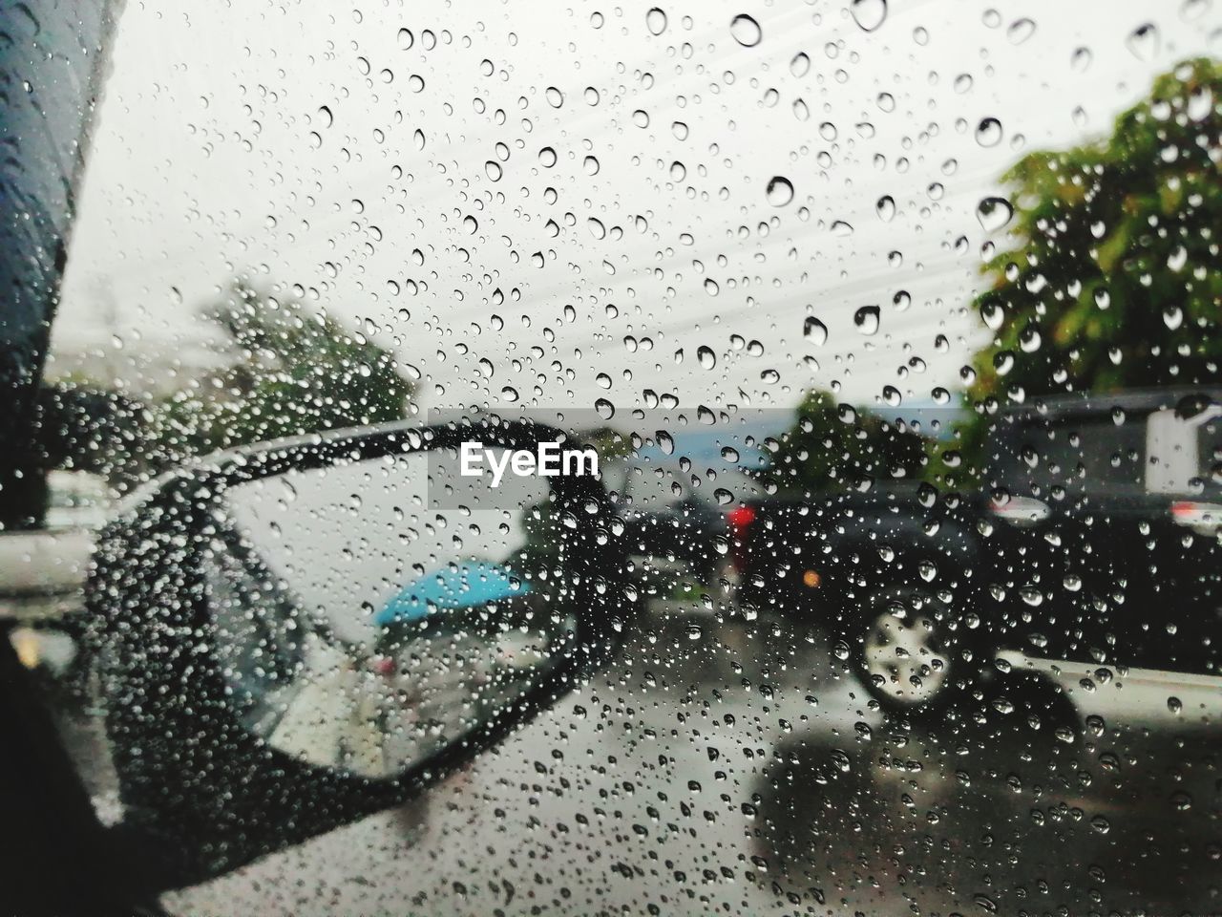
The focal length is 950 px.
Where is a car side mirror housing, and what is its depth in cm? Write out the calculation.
Pixel: (336, 629)
Edges: (112, 736), (610, 501)
Apparent span = √((610 − 112)² + (736 − 501)²) = 551 px
Real span ≈ 23.0 cm
Depth = focal length × real span / apparent span = 950 × 23.0 / 551 = 39.7 cm
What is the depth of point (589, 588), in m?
0.336
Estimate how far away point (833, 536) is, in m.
0.292
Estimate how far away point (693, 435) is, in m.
0.308
